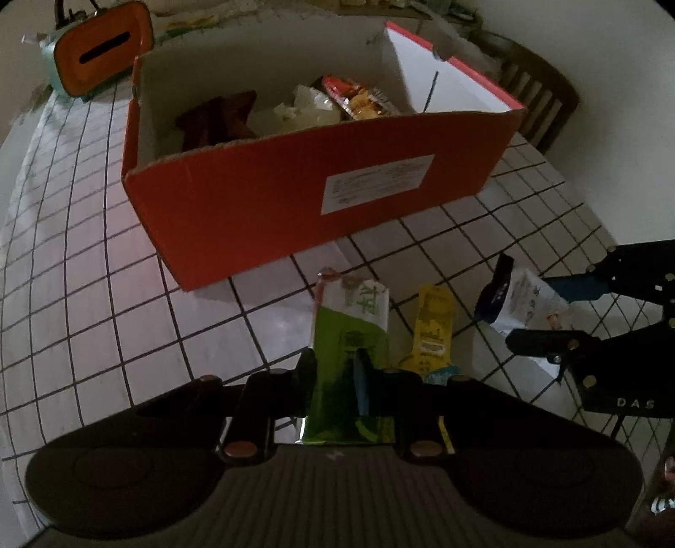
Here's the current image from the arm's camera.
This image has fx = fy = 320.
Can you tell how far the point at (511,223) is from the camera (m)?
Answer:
The camera is 0.269 meters from the point at (511,223).
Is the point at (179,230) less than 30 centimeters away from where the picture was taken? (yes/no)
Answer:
Yes.
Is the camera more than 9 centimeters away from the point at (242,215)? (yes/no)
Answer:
Yes.
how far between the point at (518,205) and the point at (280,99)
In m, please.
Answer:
~0.283 meters
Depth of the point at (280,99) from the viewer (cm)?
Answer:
The depth is 30.7 centimeters.
